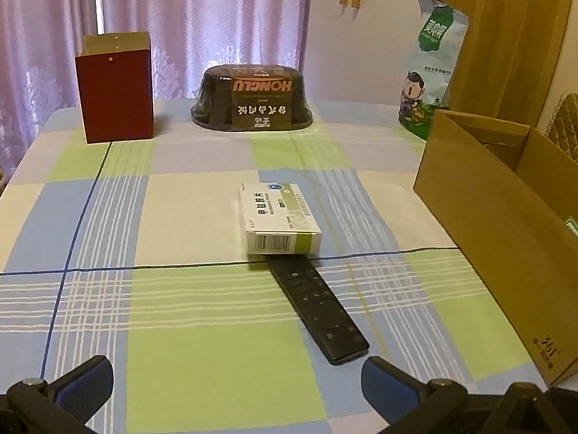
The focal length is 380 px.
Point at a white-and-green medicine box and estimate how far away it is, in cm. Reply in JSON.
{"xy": [280, 219], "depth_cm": 36.5}
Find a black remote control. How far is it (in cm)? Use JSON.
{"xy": [319, 311], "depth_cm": 31.9}
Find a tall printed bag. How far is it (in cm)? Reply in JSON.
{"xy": [433, 69], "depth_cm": 54.2}
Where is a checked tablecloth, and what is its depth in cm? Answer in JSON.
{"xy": [196, 350], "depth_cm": 30.2}
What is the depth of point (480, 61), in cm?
67.9
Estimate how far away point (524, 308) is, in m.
0.307
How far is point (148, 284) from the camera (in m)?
0.350
